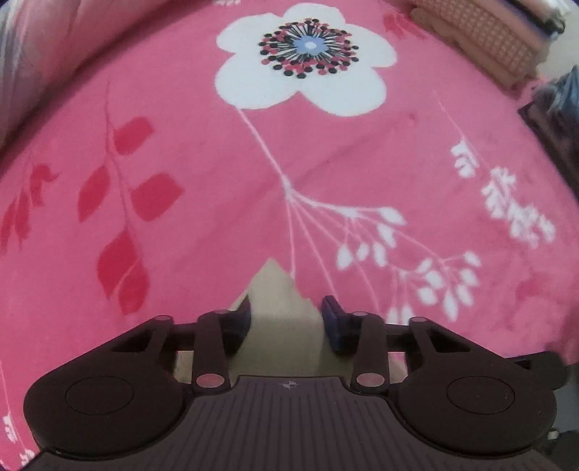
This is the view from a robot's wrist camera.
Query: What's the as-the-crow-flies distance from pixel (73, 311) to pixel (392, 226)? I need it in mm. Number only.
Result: 273
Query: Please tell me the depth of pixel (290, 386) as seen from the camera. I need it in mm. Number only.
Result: 56
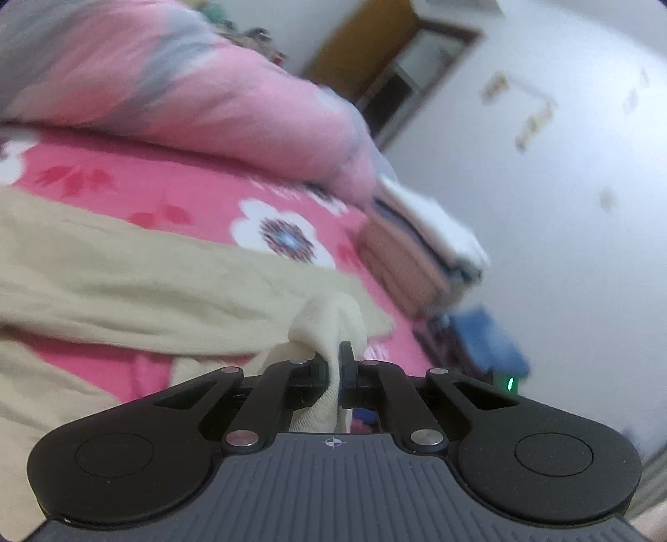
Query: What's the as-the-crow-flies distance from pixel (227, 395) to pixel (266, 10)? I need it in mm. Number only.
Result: 2446
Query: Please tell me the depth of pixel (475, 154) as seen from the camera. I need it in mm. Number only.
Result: 1597
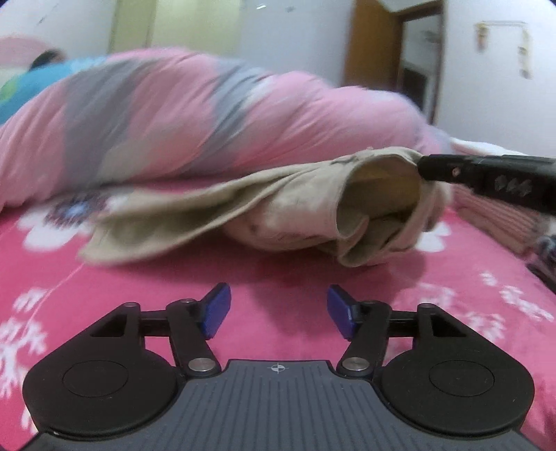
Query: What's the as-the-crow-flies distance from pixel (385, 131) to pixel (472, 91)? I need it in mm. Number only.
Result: 1432
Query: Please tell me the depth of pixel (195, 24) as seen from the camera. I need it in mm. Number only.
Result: 1393
